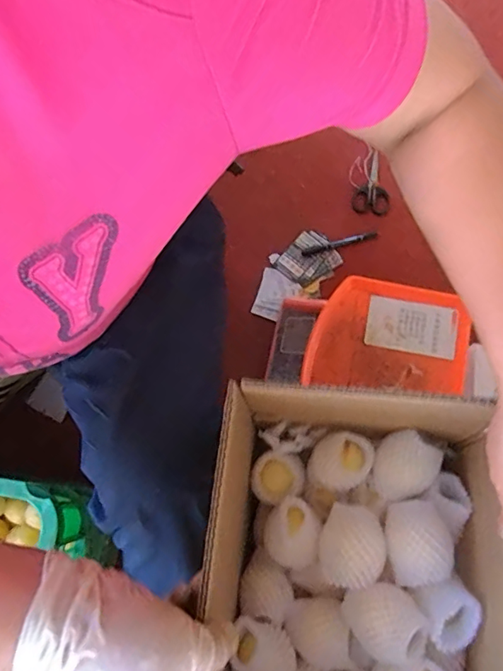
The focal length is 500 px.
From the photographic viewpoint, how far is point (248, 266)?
33.23 inches

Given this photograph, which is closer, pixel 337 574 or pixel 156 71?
pixel 156 71

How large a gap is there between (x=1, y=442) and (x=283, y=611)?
53.4cm

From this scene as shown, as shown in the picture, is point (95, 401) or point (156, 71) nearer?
point (156, 71)

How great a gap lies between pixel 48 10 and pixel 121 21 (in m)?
0.026

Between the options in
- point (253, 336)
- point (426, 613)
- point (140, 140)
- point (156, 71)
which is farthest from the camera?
point (253, 336)

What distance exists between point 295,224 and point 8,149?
664mm

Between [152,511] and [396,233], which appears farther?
[396,233]

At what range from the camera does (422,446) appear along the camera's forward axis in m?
0.426

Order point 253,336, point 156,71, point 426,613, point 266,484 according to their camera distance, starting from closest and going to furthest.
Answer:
point 156,71 → point 426,613 → point 266,484 → point 253,336

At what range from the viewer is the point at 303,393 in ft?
1.153

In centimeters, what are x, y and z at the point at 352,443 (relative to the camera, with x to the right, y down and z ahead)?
(8.9, 9.5, 44.4)

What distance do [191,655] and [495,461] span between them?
208 millimetres

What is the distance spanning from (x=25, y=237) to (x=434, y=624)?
15.36 inches

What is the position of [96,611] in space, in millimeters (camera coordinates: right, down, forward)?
(-80, 143, 262)

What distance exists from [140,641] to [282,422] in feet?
0.779

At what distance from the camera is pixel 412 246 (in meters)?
0.814

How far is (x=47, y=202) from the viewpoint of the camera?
0.249 m

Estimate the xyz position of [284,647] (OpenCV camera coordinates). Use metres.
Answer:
(0.027, 0.258, 0.418)

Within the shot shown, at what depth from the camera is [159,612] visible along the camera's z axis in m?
0.280

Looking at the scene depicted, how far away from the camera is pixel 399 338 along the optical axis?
698 millimetres

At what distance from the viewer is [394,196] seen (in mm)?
845

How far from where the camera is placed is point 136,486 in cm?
40.9
